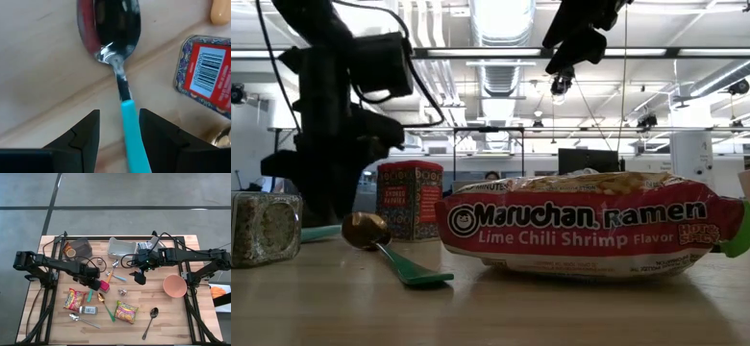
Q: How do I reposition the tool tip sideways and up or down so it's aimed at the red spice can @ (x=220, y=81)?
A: Right by 2in / up by 1in
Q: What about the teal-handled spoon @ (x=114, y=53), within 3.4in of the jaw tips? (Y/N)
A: Y
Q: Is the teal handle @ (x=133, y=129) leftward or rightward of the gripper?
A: Right
